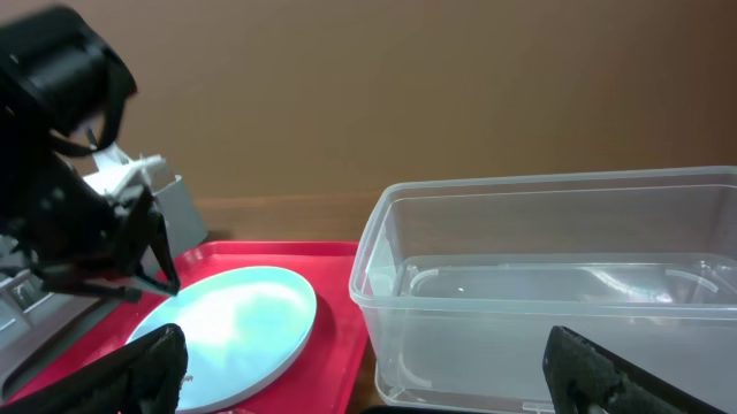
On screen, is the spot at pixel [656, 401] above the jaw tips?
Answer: No
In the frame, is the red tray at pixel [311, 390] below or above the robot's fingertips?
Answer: Below
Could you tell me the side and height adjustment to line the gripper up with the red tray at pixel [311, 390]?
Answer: Left by 4.3 cm and down by 18.5 cm
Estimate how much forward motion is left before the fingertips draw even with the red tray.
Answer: Approximately 13.6 cm
